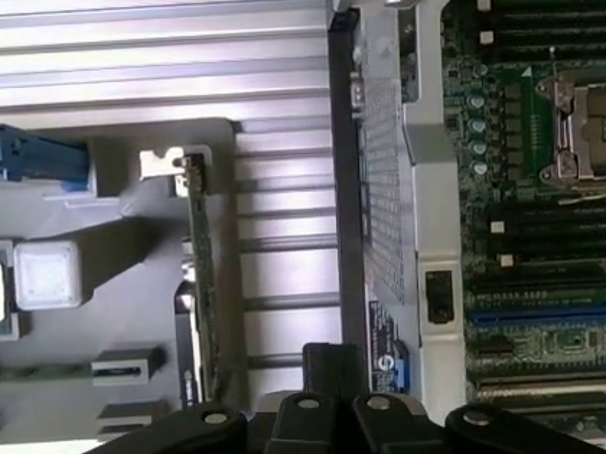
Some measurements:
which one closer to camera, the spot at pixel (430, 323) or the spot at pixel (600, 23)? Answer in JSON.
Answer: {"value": "spot at pixel (430, 323)"}
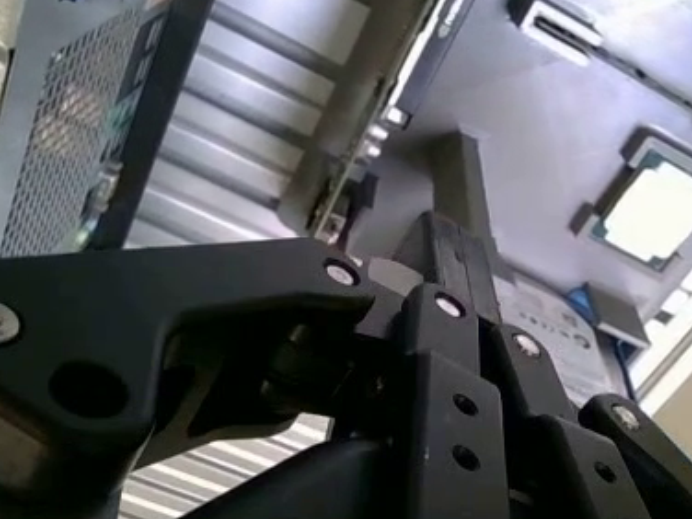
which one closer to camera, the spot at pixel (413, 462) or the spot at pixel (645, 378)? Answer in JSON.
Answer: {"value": "spot at pixel (413, 462)"}
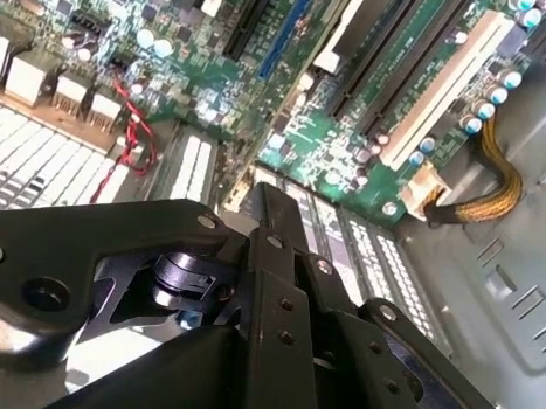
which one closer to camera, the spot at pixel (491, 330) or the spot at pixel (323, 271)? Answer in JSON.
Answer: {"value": "spot at pixel (323, 271)"}
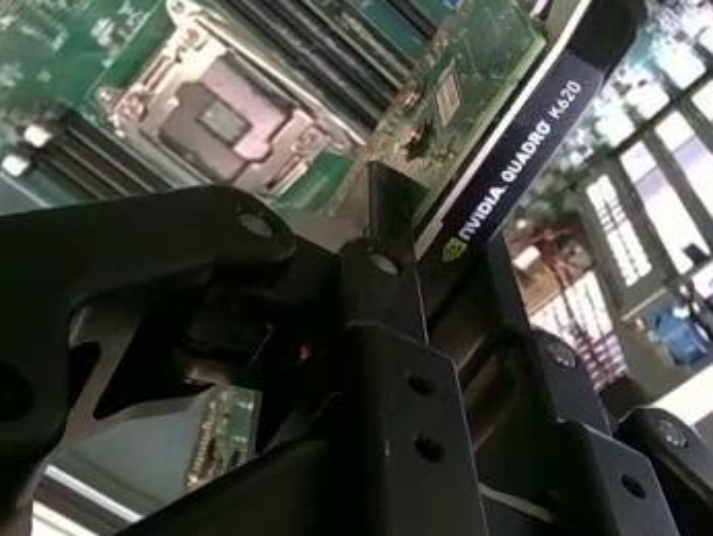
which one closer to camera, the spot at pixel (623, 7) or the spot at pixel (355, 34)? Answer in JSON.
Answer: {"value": "spot at pixel (623, 7)"}
